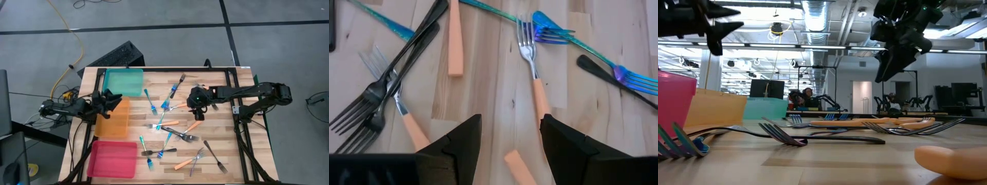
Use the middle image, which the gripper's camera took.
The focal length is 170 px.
Is the pointing axis of your fingers within 3 cm of the orange-handled fork @ x=539, y=92?
=> no
How far is the orange-handled fork @ x=539, y=92 in front of your fingers, counting only the gripper's forward direction?
=> 10.6 cm
